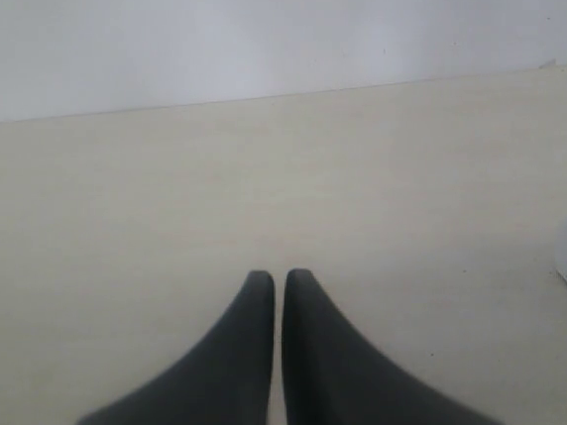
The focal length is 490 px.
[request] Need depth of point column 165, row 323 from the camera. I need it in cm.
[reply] 34.9 cm.
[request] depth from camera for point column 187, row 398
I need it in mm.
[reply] 62 mm.
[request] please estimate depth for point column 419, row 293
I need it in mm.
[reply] 341 mm.
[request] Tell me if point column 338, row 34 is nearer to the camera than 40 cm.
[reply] No.
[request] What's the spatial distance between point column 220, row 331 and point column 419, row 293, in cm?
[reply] 27.8 cm.
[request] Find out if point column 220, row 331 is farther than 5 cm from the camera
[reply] Yes.
